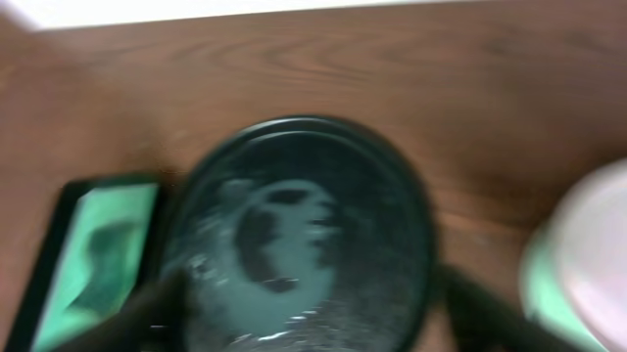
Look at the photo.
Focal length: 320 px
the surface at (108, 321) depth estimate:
6.3 cm.
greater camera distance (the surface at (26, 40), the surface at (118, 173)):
The surface at (26, 40).
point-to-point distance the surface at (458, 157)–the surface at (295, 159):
20.2 cm.
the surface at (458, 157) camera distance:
36.9 cm.
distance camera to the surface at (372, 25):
48.3 cm.
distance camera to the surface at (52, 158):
59.4 cm.
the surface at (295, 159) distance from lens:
42.9 cm.
